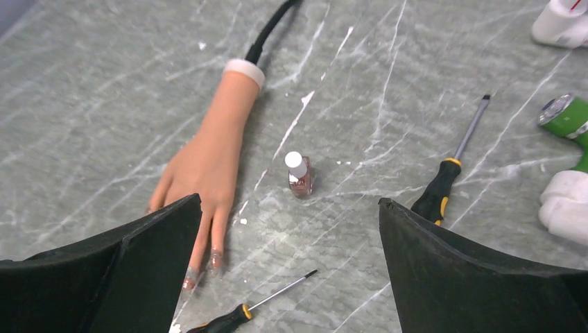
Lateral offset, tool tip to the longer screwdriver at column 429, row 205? Right: 12.7 centimeters
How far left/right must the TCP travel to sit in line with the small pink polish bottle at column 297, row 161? Right: 0.3 centimeters
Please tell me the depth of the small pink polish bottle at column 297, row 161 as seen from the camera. Approx. 26.8 centimeters
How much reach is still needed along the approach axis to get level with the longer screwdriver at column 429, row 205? Approx. 7.0 centimeters
